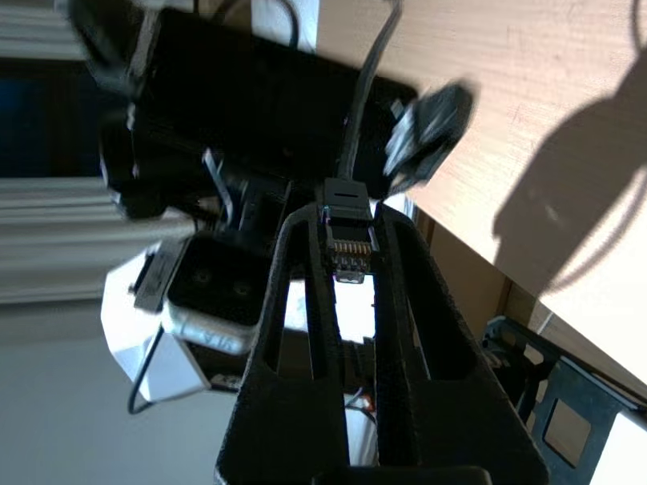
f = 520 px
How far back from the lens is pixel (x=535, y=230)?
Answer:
About 51.9cm
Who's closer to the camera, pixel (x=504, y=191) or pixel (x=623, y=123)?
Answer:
Pixel (x=623, y=123)
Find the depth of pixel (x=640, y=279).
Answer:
About 41.2cm
